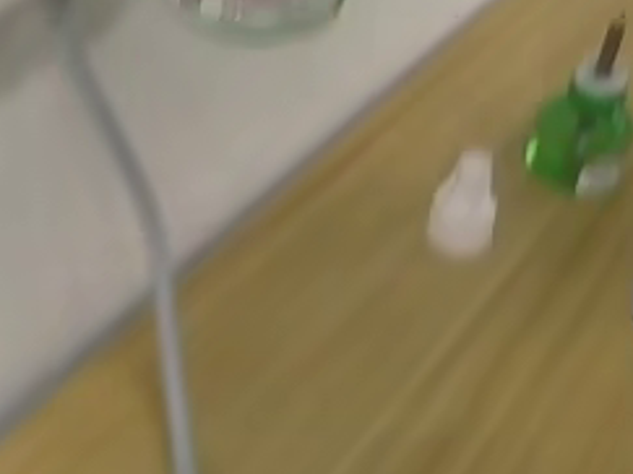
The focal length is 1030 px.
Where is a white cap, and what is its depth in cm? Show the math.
Position in the image: (462, 204)
Endpoints: (462, 154), (462, 259)
Span in the image = 259 − 154 = 105 px
True span ≈ 4.3 cm
Distance from the camera = focal length × true span / span in the image = 1030 × 4.3 / 105 = 42.2 cm
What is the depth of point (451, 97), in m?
0.496
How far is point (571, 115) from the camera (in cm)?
43.2
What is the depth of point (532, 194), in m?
0.442
